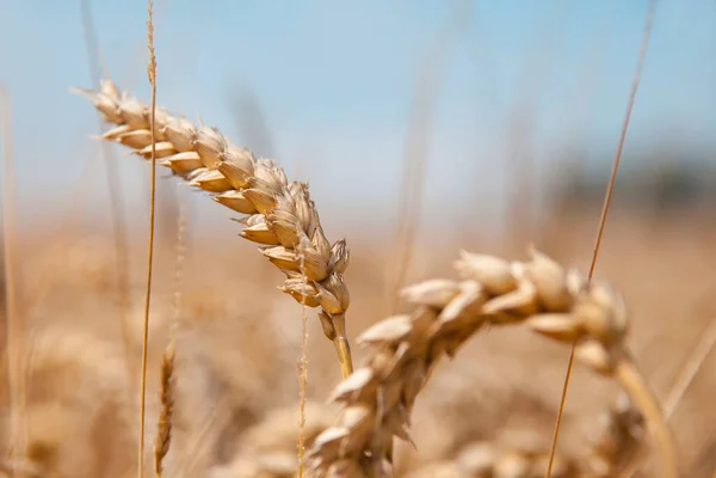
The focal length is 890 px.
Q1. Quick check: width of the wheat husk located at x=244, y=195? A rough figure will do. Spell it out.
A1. Fourteen millimetres.

